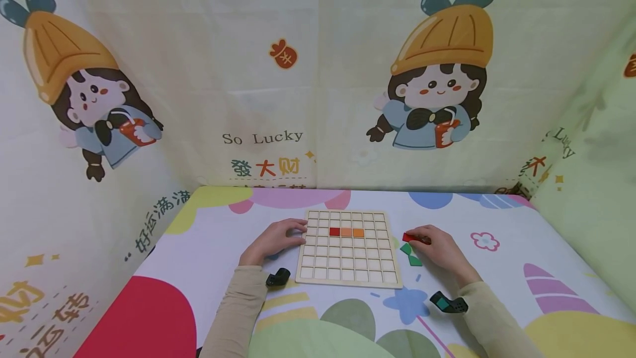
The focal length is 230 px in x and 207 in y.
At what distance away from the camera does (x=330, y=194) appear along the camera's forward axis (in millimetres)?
701

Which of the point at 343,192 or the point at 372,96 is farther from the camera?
the point at 343,192

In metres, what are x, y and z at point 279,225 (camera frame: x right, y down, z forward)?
(-0.088, 0.116, 0.507)

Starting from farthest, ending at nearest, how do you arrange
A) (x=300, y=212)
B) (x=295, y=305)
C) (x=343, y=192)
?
(x=343, y=192)
(x=300, y=212)
(x=295, y=305)

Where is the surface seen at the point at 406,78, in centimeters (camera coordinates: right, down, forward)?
(19.9, -25.6, 52.5)

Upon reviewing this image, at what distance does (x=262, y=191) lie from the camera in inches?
27.99

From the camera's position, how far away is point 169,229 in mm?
596

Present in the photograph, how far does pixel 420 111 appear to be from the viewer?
57.0 centimetres

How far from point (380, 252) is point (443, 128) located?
38.5 cm

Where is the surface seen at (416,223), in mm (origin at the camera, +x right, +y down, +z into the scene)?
(251, 130, 594)

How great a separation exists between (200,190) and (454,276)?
713 mm

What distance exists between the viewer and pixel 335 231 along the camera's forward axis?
22.92 inches

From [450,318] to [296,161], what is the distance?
1.726 ft

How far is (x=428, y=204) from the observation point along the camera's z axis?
0.642 meters

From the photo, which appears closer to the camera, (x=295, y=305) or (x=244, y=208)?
(x=295, y=305)

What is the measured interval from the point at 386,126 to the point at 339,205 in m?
0.271

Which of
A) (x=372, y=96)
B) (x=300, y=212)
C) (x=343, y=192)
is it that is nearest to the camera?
(x=372, y=96)

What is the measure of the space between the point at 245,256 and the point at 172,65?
18.80 inches

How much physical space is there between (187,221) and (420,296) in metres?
0.588

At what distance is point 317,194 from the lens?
702 millimetres

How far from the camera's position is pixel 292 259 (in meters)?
0.520

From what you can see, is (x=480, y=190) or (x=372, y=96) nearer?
(x=372, y=96)

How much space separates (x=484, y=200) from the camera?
2.161ft
